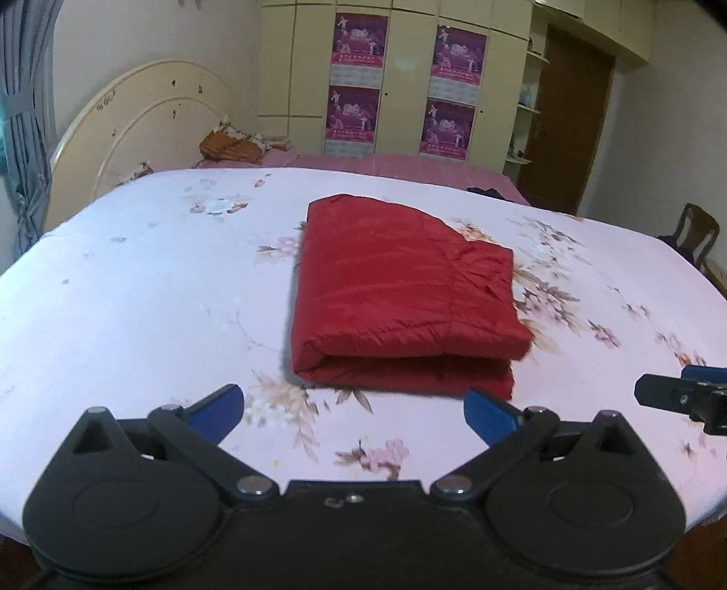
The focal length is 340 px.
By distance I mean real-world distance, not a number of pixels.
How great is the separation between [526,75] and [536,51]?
10.69 inches

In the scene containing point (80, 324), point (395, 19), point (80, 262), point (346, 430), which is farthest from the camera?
point (395, 19)

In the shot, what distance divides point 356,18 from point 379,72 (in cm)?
47.9

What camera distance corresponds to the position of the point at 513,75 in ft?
6.401

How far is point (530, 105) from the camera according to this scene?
2.334 metres

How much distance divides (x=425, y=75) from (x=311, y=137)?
3.363ft

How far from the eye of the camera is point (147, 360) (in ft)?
1.023

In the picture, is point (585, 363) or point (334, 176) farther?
point (334, 176)

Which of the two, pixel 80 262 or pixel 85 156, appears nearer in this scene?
pixel 80 262

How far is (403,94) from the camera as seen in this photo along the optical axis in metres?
2.185

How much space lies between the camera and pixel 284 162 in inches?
74.62

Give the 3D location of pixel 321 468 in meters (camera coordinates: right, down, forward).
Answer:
(-0.024, 0.125, 0.246)

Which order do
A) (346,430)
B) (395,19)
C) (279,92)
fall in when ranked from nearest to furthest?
1. (346,430)
2. (395,19)
3. (279,92)

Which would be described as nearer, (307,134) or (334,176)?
(334,176)

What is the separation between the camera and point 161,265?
0.447 m

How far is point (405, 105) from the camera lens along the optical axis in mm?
2238

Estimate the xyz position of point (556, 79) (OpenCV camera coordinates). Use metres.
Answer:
(1.858, -2.091, 2.150)

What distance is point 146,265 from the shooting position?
1.466 ft

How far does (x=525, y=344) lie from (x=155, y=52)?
1710 mm

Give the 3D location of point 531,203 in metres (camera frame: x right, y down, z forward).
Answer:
(1.802, -1.066, 2.979)

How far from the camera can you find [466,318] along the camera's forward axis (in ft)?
0.930

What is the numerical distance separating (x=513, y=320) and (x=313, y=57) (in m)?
2.586

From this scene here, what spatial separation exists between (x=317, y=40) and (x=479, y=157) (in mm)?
1582
